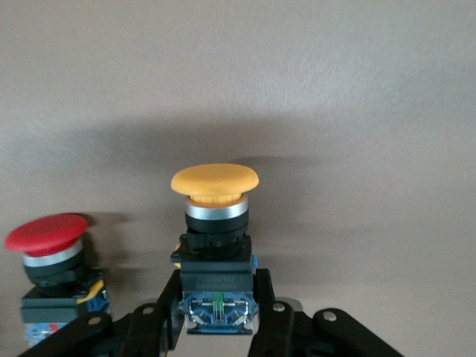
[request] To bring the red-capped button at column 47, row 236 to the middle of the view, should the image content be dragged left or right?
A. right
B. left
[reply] A
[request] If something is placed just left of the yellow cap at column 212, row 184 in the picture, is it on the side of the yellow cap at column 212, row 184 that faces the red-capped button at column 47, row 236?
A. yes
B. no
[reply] A
